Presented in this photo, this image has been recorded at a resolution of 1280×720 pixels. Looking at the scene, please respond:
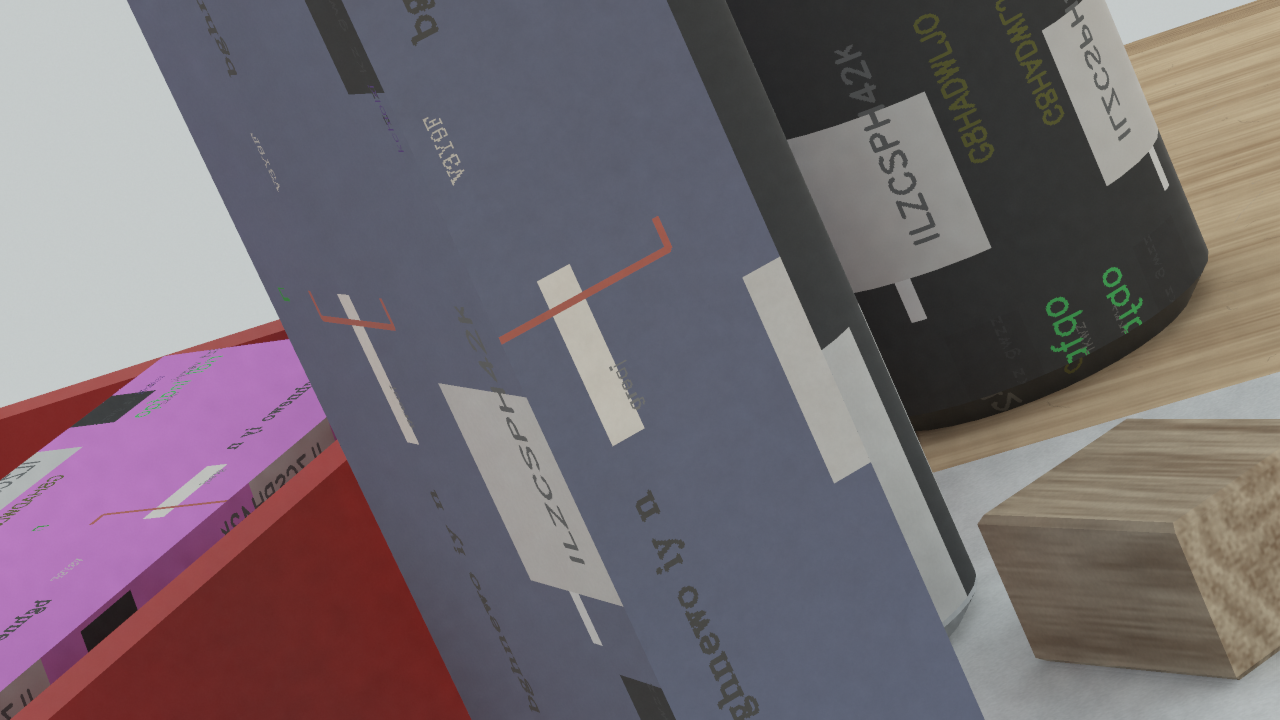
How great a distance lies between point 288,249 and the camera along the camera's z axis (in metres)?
0.515

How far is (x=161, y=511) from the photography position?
619mm

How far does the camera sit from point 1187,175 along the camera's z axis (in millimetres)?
849

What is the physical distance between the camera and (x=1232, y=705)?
544 millimetres

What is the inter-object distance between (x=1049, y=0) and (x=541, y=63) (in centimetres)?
28.5

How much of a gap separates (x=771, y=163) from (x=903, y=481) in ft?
0.194

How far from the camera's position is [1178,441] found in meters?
0.580

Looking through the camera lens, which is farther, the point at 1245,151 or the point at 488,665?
the point at 1245,151

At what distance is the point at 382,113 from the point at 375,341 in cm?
5.7

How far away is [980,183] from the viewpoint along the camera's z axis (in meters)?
0.716

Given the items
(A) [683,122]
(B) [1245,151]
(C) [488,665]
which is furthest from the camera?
(B) [1245,151]

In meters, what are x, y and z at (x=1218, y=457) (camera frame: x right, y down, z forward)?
(0.090, 0.015, 0.565)

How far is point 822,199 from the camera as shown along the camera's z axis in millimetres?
726

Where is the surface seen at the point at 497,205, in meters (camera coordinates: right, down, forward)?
(-0.018, -0.019, 0.452)

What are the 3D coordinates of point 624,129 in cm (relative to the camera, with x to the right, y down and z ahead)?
(-0.2, -2.9, 45.8)

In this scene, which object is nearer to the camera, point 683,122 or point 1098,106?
point 683,122

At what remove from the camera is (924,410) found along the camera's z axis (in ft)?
2.412

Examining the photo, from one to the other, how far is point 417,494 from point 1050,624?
121mm

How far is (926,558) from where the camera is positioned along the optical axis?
617mm

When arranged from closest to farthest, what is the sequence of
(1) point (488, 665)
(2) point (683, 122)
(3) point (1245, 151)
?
(2) point (683, 122), (1) point (488, 665), (3) point (1245, 151)

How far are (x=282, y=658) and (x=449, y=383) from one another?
0.106m

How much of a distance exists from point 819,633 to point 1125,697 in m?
0.107

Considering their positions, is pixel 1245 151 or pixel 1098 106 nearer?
pixel 1098 106
